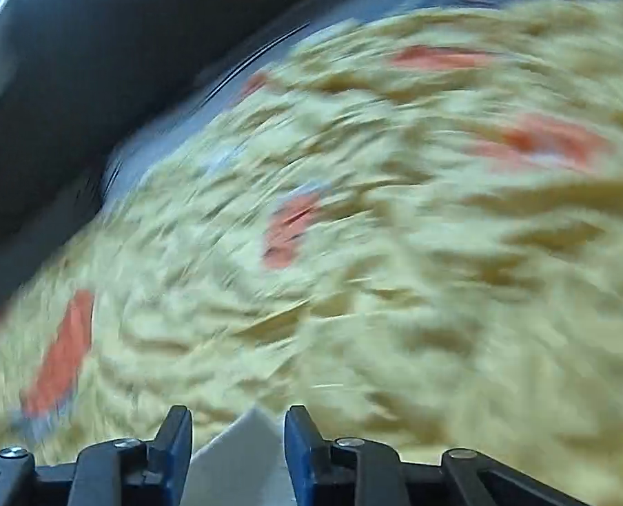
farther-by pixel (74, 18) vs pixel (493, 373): 0.94 metres
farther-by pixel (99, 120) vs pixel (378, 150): 0.88 metres
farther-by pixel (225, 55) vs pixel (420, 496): 1.22 metres
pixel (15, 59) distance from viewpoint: 1.14 metres
